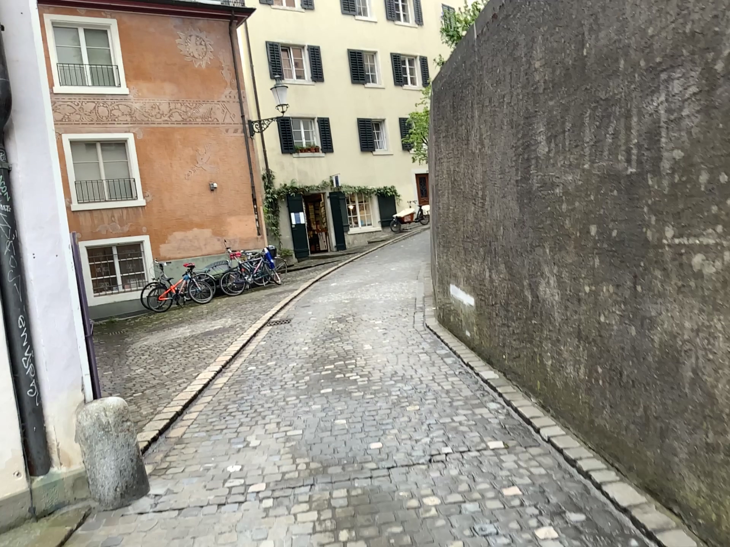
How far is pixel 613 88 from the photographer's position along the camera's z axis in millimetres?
2973

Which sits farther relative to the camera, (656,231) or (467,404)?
(467,404)

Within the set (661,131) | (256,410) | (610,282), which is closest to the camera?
(661,131)

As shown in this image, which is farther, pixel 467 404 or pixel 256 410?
pixel 256 410

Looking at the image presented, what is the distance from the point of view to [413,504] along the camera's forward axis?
10.0 feet

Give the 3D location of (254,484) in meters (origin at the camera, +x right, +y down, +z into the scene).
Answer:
(-0.60, 1.20, 3.45)

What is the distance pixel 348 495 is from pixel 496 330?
218 cm

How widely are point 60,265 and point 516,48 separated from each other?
3.28 m

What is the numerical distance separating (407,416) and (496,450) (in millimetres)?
917

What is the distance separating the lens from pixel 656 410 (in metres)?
2.68

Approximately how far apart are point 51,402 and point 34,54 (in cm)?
184

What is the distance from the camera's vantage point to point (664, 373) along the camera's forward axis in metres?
2.60

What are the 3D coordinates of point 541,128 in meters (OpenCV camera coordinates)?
(1.16, -0.92, 3.86)

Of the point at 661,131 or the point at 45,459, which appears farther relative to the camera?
the point at 45,459

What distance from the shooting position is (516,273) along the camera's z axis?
443 cm

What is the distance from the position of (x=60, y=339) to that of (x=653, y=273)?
2.97 metres

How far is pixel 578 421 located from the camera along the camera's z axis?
347cm

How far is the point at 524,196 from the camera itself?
4215 millimetres

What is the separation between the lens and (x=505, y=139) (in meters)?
4.54

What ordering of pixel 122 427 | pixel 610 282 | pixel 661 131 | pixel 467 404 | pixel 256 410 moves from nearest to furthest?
pixel 661 131 < pixel 610 282 < pixel 122 427 < pixel 467 404 < pixel 256 410

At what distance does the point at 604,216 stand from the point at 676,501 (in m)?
1.37

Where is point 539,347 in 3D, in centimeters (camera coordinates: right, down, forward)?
(120, 49, 404)

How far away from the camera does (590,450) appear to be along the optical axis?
10.9ft
